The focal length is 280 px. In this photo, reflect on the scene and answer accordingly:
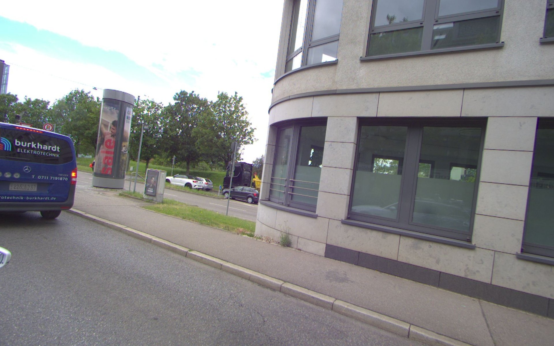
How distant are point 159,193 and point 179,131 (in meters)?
34.5

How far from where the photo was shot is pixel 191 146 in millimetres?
40623

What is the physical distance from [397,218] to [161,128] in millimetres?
37778

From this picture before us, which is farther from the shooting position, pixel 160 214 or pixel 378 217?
pixel 160 214

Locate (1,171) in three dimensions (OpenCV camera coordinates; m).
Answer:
(-4.89, -0.16, 5.03)

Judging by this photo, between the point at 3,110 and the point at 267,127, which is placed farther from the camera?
the point at 3,110

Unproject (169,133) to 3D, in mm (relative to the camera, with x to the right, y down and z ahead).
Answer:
(-14556, -6078, 38091)

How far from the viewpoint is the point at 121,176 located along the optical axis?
14.8 meters

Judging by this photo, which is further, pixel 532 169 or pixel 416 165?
pixel 416 165

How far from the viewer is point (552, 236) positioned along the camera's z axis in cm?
421

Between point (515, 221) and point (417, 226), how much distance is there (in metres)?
1.37

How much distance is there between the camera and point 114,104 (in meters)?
14.3

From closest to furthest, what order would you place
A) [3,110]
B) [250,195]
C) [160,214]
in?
[160,214] → [250,195] → [3,110]

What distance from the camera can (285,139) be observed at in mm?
7839

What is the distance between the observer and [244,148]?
118ft

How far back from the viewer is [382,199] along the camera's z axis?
5457mm

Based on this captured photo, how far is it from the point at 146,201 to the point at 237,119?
2309cm

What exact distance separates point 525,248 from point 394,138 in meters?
4.39

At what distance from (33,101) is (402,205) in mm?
63206

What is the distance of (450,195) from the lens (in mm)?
4929

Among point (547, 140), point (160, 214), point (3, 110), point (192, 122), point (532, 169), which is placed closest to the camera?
point (532, 169)

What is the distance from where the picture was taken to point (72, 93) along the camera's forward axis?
56.7 metres

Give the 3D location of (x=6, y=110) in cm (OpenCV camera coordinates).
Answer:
(-4623, -1145, 4841)
